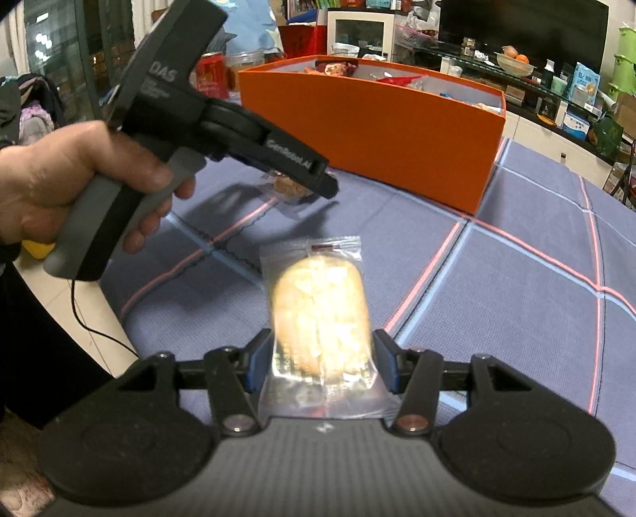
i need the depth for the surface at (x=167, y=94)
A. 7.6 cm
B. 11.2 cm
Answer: B
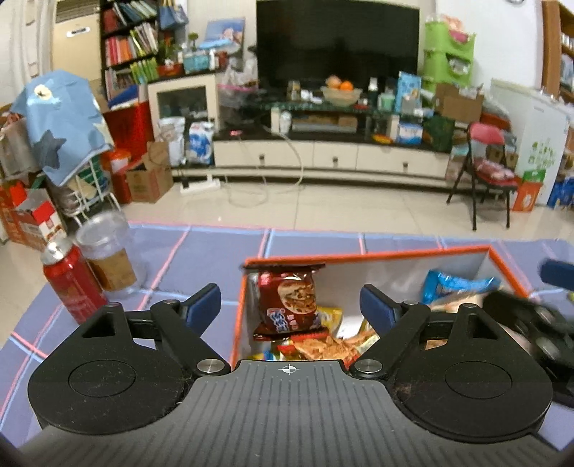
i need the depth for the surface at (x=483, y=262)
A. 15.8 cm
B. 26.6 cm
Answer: B
